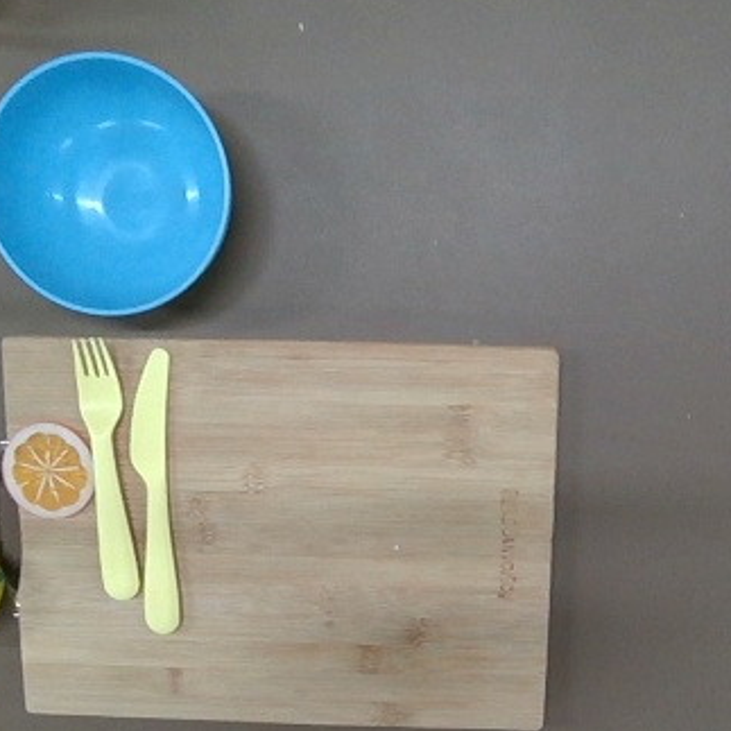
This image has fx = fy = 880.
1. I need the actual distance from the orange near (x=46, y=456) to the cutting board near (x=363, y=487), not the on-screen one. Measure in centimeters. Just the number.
19.0
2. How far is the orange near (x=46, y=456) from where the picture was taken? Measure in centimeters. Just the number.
52.2
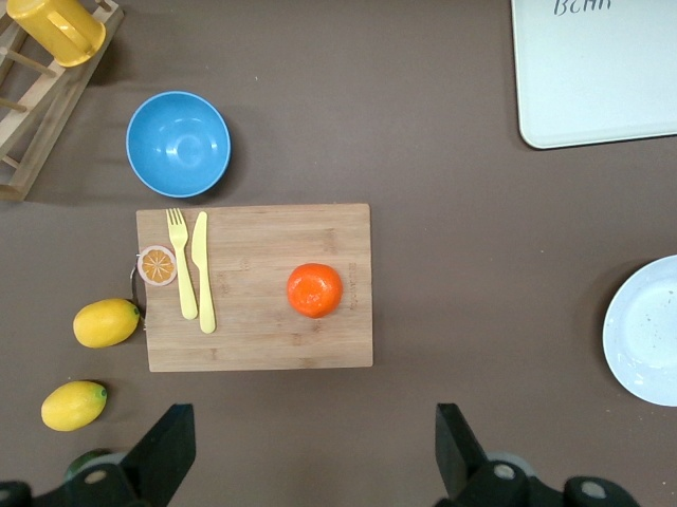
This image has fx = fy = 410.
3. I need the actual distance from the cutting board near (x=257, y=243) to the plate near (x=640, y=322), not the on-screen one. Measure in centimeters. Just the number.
57.3
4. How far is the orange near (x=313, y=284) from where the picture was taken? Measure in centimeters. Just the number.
52.3
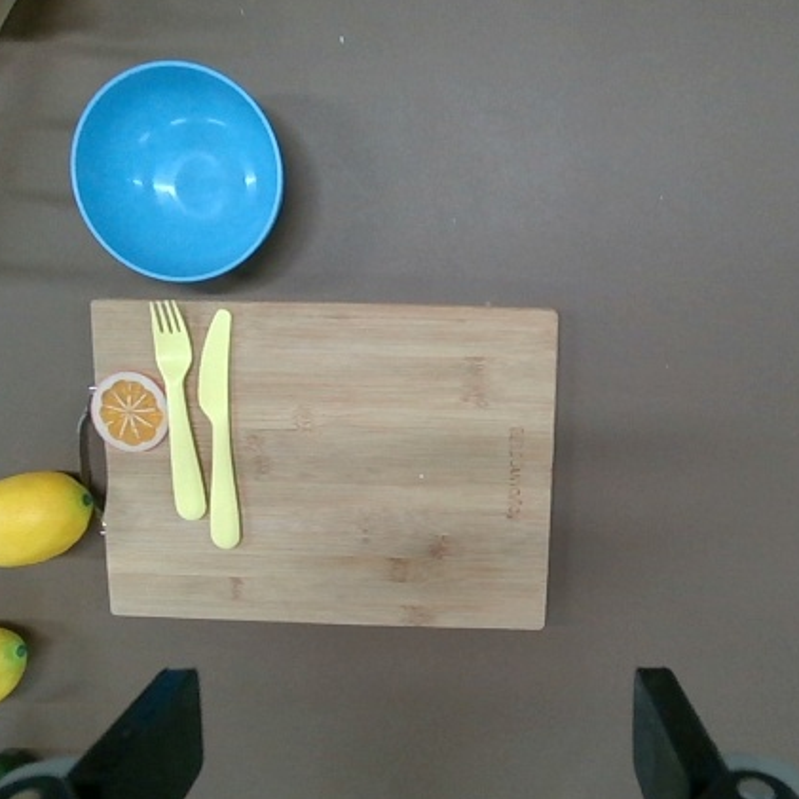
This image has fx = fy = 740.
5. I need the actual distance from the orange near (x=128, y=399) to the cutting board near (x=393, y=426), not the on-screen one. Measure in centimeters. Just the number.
19.1
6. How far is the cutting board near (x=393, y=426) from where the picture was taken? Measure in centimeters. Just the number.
52.4
